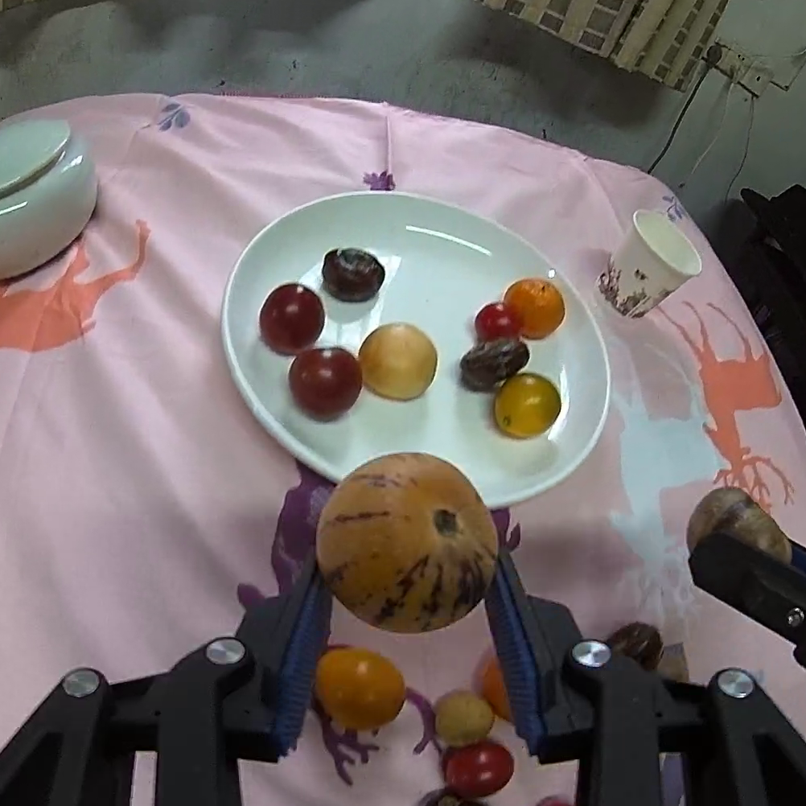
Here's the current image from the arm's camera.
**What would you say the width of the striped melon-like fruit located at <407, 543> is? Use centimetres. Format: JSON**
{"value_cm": 3.8}

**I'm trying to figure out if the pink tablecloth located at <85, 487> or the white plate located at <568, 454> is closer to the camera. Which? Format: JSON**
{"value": "pink tablecloth"}

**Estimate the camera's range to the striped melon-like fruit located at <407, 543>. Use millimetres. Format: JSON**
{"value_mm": 97}

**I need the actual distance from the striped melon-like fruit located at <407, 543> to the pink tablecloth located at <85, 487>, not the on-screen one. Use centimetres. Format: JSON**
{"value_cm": 21.6}

